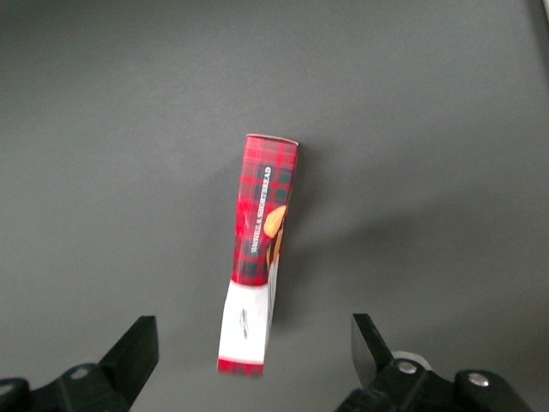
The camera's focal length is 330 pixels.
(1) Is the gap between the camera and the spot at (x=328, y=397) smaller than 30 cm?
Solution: No
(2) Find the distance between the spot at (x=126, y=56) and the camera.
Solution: It's about 33.8 cm away.
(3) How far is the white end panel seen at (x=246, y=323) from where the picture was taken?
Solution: It's roughly 28.1 cm from the lens.
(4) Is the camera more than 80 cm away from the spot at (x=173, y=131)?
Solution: No
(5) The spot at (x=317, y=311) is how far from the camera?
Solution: I'd estimate 38.4 cm.
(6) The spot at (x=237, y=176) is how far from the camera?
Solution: I'd say 35.7 cm.
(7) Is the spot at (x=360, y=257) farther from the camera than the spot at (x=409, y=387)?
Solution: Yes
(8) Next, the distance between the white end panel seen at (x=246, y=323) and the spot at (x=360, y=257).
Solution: About 15.4 cm apart.
